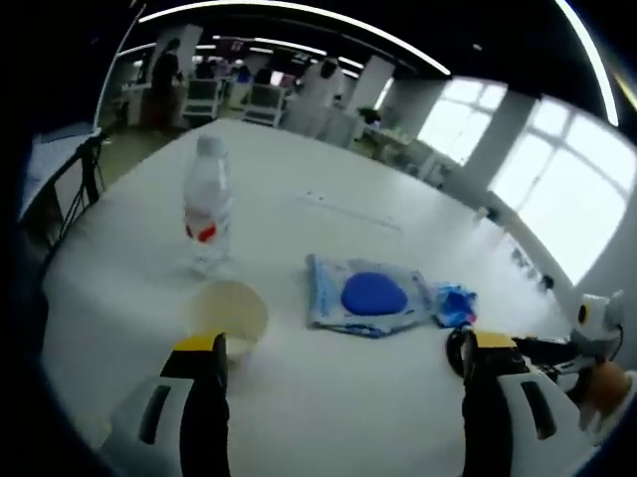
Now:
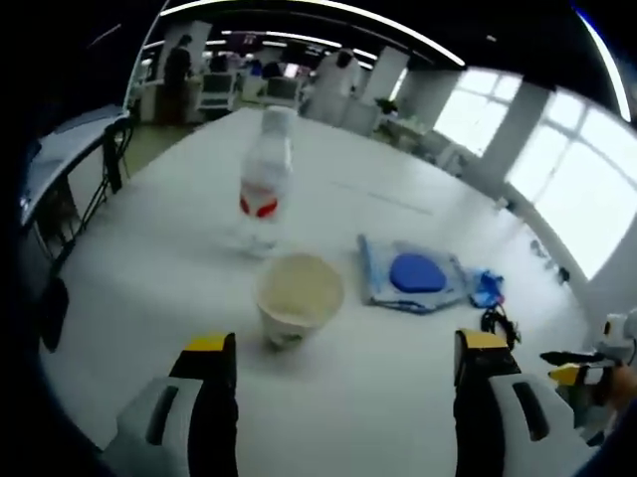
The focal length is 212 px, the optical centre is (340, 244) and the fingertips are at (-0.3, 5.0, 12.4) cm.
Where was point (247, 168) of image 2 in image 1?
[187, 193]
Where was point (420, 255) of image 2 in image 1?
[379, 274]
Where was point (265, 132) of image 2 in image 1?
[200, 157]
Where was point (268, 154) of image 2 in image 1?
[203, 180]
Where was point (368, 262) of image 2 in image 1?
[316, 284]
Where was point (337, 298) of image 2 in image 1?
[261, 326]
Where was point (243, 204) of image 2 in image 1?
[187, 228]
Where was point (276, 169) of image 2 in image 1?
[212, 194]
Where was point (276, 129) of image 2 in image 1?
[209, 154]
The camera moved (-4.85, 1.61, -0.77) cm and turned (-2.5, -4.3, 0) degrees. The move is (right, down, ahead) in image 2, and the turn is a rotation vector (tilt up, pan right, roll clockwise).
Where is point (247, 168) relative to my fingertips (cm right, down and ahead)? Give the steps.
In image 1: (187, 193)
Lens distortion: too large to triangulate
Depth ≈ 18.0 cm
Right of the camera ≈ -8.9 cm
Down from the camera ≈ -7.3 cm
Offset = (right, down, depth) − fingertips = (-8.9, -7.3, 18.0) − (-0.3, 5.0, 12.4) = (-8.6, -12.3, 5.6) cm
Between the fingers? no
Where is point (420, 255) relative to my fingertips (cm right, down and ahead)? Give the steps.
In image 1: (379, 274)
Lens distortion: too large to triangulate
Depth ≈ 34.8 cm
Right of the camera ≈ 13.9 cm
Down from the camera ≈ 1.9 cm
Offset = (right, down, depth) − fingertips = (13.9, 1.9, 34.8) − (-0.3, 5.0, 12.4) = (14.2, -3.1, 22.4) cm
Between the fingers? no
